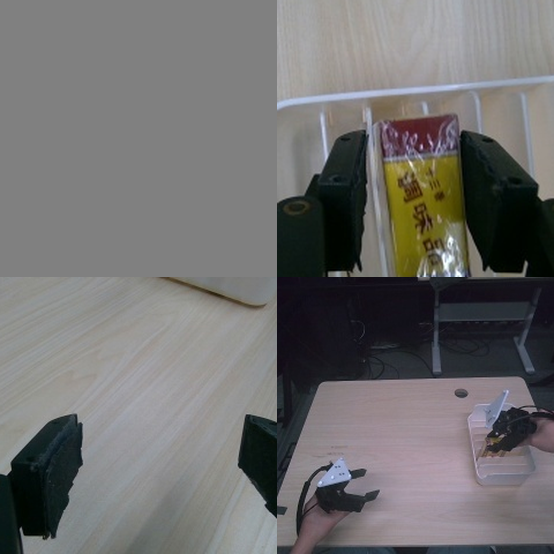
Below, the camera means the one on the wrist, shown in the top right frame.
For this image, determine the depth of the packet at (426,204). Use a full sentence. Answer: From the viewpoint of this photo, the packet at (426,204) is 88mm away.
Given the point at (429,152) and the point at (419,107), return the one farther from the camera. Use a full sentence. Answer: Between the point at (419,107) and the point at (429,152), the one that lies farther from the camera is the point at (419,107).
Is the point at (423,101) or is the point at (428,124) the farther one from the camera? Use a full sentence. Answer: Between the point at (428,124) and the point at (423,101), the one that lies farther from the camera is the point at (423,101).
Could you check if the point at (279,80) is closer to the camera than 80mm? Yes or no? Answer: no
